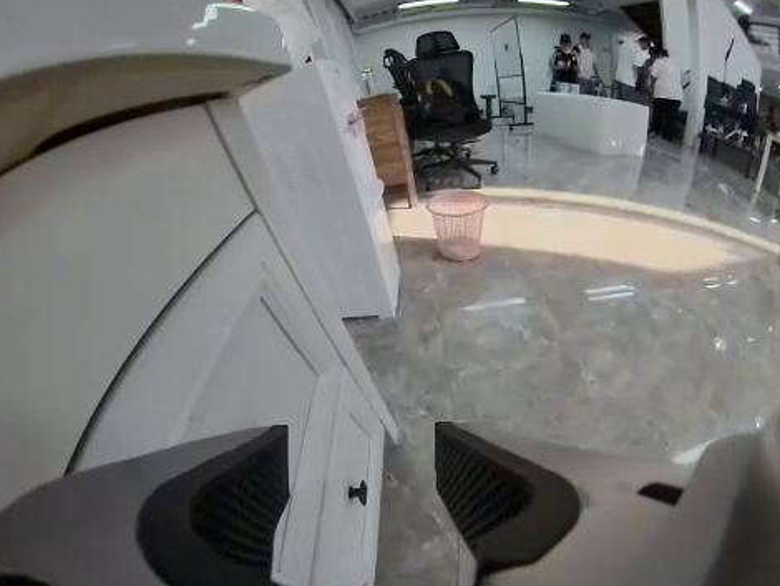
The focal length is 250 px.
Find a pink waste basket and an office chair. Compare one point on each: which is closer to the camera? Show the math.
Pink waste basket: pixel (458, 223), depth ≈ 98.0 cm
Office chair: pixel (445, 90), depth ≈ 151.9 cm
Depths: 98.0 < 151.9
Closer: pink waste basket
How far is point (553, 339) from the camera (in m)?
0.712
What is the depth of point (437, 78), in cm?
152.7
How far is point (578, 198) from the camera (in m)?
1.287
